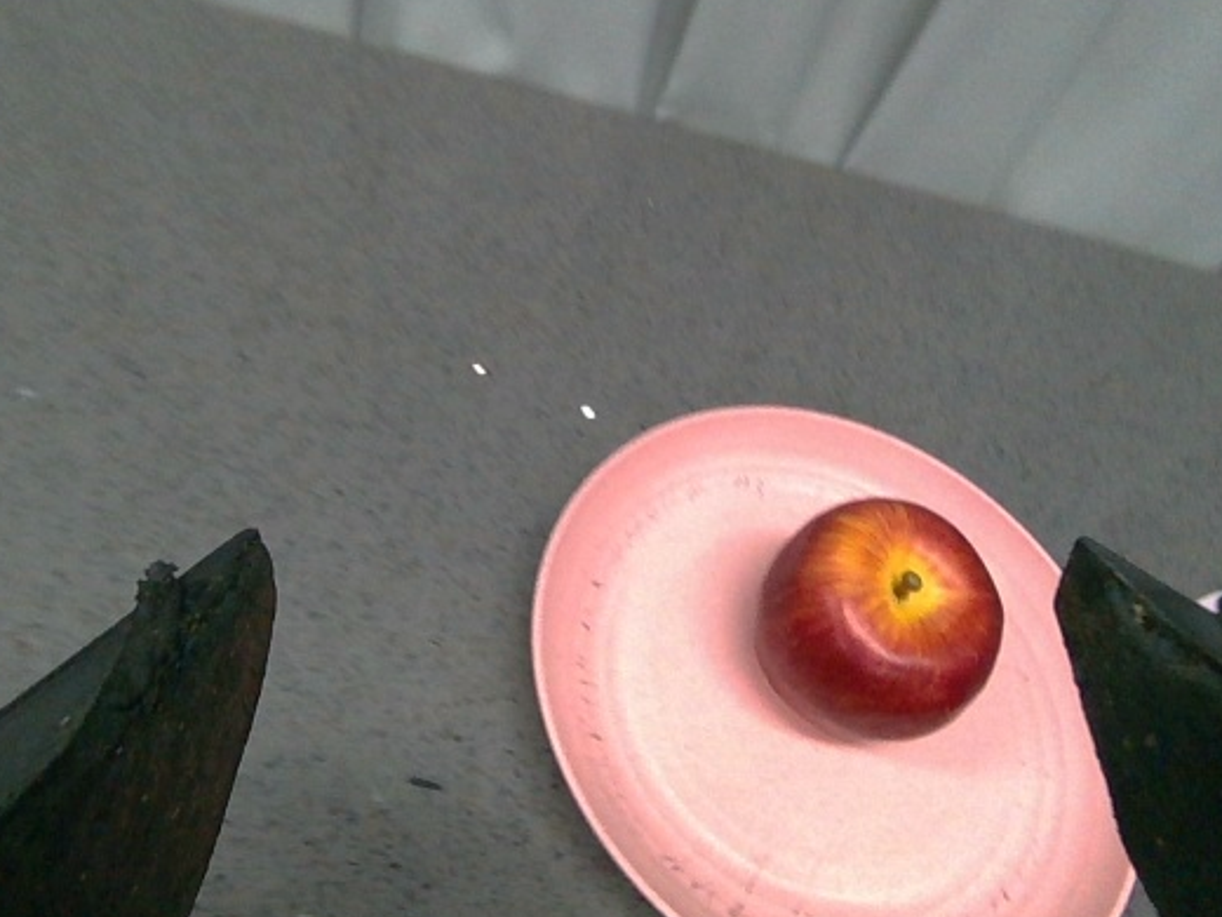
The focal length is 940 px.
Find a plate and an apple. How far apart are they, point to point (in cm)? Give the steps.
Plate: pixel (767, 831), depth: about 31.3 cm
Apple: pixel (882, 612), depth: about 29.7 cm
Difference across the image: about 8.4 cm
Depth difference = 31.3 - 29.7 = 1.6 cm
Total distance = sqrt(difference across the image^2 + depth difference^2) = sqrt(8.4^2 + 1.6^2) = 8.6 cm
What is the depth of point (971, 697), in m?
0.30
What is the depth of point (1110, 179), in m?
0.58
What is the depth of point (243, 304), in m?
0.43
